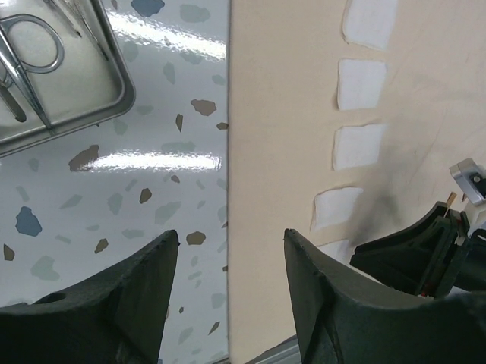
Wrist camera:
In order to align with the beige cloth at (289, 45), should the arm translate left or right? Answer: right
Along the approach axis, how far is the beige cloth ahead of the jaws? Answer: roughly 6.3 inches
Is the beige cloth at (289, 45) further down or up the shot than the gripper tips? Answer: up
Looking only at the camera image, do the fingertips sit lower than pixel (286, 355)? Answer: no
